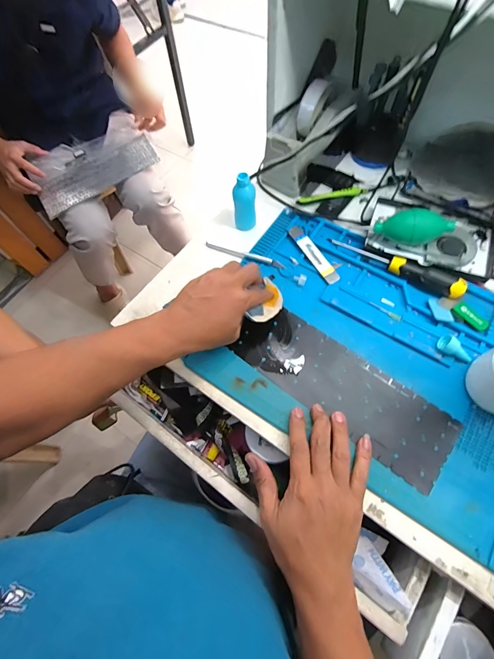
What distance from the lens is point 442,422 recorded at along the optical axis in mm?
396

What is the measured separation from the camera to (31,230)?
1348 mm

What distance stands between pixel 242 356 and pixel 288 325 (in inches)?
3.13

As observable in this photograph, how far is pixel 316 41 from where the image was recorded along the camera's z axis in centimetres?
51.3

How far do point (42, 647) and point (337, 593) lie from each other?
0.834ft

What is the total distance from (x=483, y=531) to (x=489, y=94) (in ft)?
2.020

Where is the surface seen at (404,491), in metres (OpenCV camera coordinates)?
(0.178, 0.183, 0.367)

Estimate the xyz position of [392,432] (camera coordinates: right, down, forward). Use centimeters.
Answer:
(17.6, 12.5, 39.3)

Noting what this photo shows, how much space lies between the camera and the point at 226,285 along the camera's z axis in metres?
0.391

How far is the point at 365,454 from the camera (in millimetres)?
373

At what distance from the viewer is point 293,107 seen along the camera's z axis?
54.1 centimetres

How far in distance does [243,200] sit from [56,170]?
2.175 ft

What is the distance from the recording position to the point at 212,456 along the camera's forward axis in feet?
1.575

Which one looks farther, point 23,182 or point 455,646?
point 23,182

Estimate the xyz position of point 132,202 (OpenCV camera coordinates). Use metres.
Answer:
(-0.319, -0.352, 0.903)

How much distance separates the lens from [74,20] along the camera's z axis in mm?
811

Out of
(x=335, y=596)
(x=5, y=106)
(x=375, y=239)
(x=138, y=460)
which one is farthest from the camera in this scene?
(x=5, y=106)

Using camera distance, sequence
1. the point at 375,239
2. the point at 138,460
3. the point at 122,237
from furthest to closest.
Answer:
the point at 122,237
the point at 138,460
the point at 375,239

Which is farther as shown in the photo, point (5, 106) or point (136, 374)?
point (5, 106)

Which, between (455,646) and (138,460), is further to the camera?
(138,460)

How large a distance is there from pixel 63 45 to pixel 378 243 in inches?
36.83

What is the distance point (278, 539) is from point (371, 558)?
109 millimetres

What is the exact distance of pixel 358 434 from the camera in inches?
15.42
